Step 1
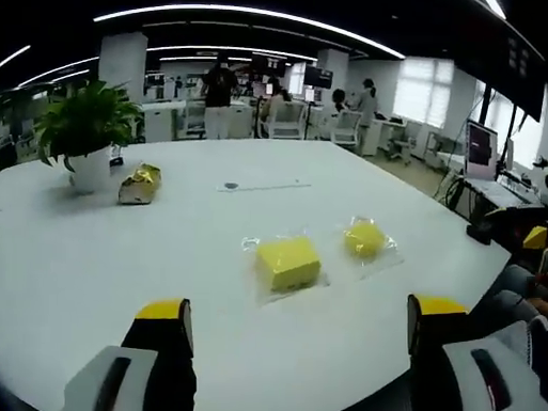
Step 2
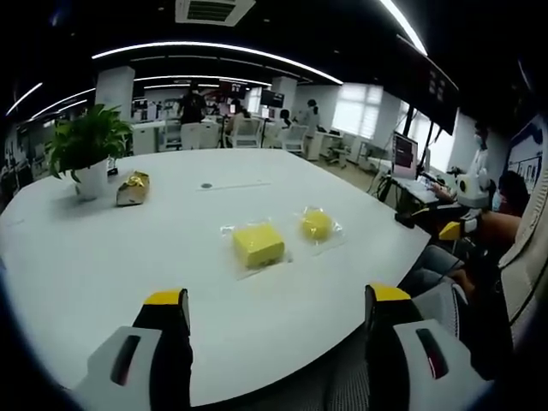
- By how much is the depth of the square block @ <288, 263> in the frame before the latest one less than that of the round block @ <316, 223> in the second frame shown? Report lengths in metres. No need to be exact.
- 0.1 meters.
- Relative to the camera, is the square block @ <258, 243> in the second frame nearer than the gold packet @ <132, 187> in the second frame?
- Yes.
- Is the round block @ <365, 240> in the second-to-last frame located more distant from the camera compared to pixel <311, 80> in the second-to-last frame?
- No.
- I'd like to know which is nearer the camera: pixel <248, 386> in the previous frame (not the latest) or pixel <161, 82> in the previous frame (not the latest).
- Pixel <248, 386> in the previous frame (not the latest).
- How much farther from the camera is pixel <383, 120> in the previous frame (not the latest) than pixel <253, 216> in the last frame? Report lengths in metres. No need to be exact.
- 3.6 meters.
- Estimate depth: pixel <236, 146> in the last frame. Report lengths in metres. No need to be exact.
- Approximately 2.8 meters.
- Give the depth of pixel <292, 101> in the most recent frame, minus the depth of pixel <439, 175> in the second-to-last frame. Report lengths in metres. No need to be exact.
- 2.4 meters.
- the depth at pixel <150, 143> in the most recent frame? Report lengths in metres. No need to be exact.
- Approximately 2.3 meters.
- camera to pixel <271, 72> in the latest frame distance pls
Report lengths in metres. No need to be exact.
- Approximately 5.3 meters.
